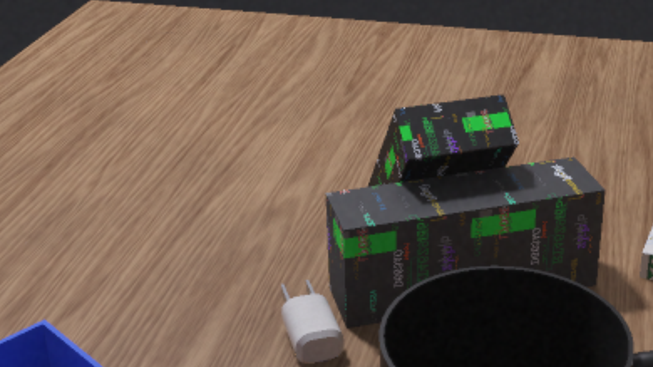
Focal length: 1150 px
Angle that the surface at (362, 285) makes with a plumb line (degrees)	0 deg
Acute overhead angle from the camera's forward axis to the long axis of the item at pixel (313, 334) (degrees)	13 deg
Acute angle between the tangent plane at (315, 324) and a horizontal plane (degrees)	2 deg
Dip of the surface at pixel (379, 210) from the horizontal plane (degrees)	0 deg
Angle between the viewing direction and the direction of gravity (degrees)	61 deg
